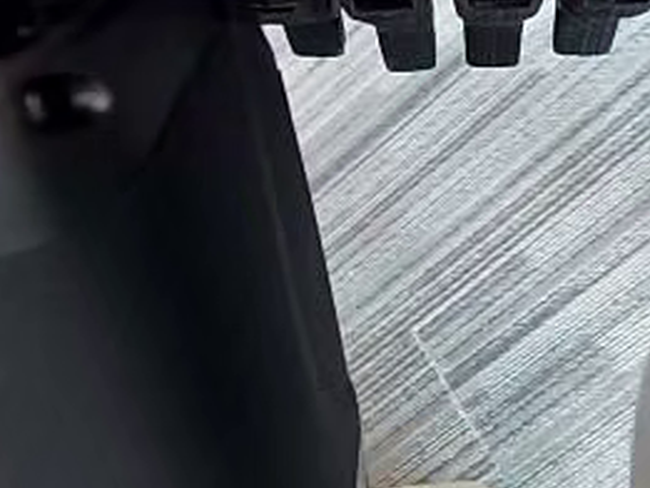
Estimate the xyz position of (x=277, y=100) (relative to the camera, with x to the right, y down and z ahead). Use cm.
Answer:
(-0.4, -1.4, 7.2)

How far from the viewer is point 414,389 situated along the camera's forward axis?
669mm

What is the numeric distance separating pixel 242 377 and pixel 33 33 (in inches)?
1.17

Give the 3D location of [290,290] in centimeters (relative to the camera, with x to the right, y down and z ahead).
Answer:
(-0.3, 0.4, 6.9)

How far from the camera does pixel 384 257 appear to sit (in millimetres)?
712

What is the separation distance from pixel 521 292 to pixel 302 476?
596mm

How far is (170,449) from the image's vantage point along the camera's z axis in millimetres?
58

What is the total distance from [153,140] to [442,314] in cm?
63.4

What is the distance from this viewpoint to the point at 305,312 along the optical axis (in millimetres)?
73

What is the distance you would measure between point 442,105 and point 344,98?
11.0 centimetres

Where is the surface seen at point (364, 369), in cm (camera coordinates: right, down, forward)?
(3.9, 11.3, 69.4)

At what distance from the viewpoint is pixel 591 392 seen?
59.5 cm

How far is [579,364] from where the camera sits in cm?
60.4

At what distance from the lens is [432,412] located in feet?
2.15

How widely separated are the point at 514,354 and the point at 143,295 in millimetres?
612

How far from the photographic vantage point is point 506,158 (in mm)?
673

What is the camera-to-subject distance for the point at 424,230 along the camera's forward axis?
69.7 cm

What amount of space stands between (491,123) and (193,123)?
66.2 centimetres
